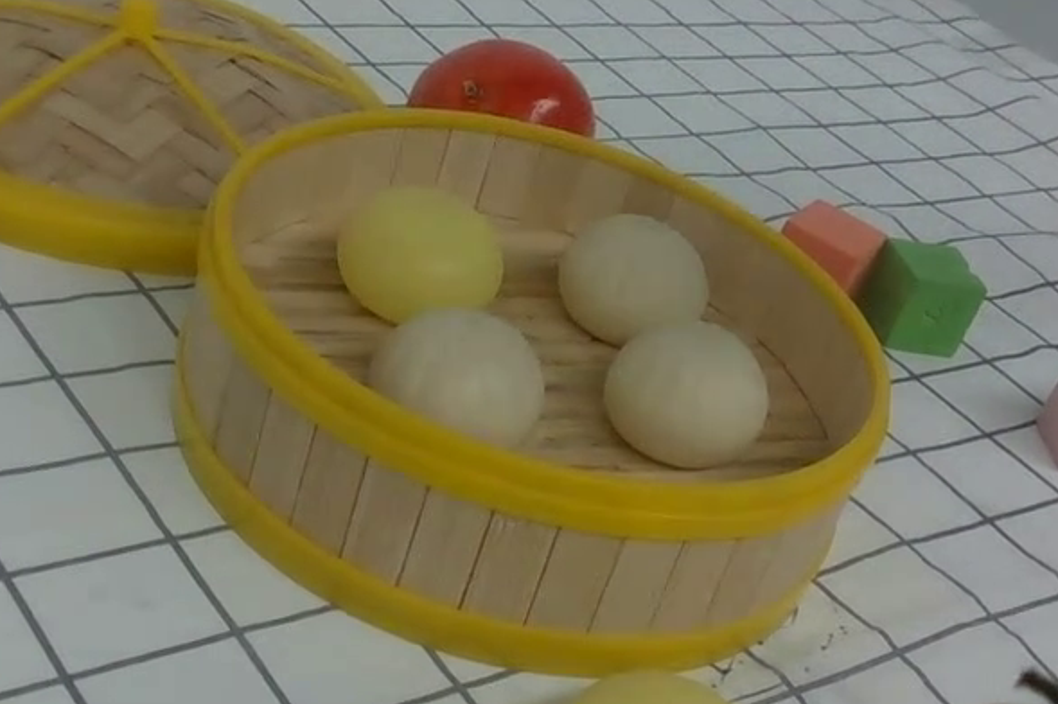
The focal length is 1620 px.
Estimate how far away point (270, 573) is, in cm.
45.7
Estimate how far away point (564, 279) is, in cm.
57.0
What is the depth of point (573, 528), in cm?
42.7
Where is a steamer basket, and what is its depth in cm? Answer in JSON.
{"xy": [566, 559], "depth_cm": 43.3}
